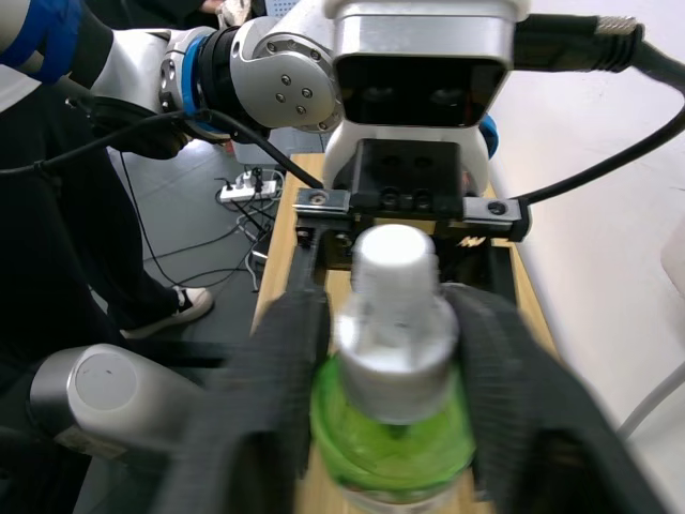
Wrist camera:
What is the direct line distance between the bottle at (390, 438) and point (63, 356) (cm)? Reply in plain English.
As the crow flies, the bottle at (390, 438) to point (63, 356) is 43.3 centimeters.

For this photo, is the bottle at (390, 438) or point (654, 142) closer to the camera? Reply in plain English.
Out of the bottle at (390, 438) and point (654, 142), closest to the camera is the bottle at (390, 438).

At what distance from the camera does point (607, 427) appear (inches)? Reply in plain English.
Point (607, 427) lies at roughly 2.4 inches from the camera.

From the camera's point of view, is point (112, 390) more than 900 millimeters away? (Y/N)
N

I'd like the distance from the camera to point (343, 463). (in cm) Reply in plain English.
From the viewpoint of this photo, point (343, 463) is 9.5 centimeters away.

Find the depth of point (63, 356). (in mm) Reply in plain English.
Point (63, 356) is at a depth of 412 millimeters.

